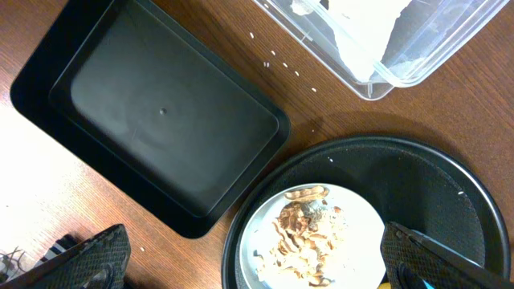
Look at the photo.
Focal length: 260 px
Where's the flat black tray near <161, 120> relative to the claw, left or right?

left

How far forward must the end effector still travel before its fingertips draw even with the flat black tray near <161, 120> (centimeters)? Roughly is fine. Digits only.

24

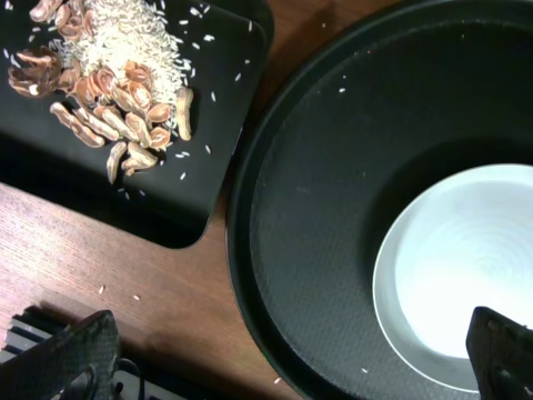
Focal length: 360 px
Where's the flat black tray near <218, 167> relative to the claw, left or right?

left

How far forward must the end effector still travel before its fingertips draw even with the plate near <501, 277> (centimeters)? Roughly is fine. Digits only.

17

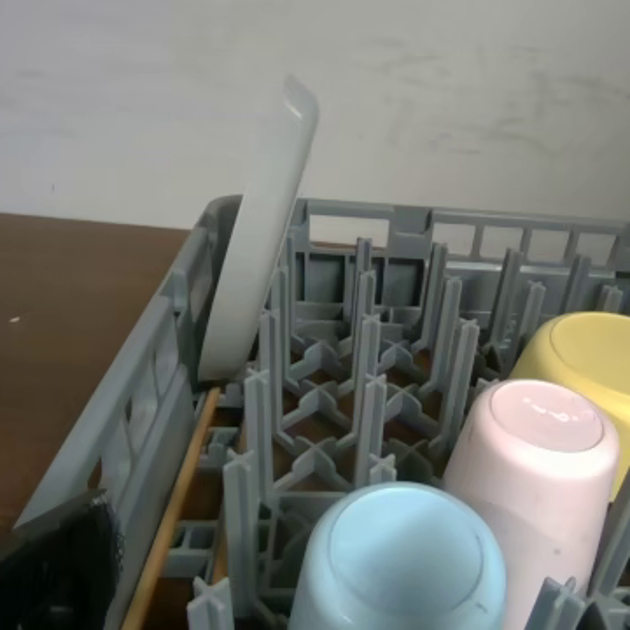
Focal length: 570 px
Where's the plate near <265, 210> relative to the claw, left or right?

left

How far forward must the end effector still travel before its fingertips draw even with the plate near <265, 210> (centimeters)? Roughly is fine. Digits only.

19

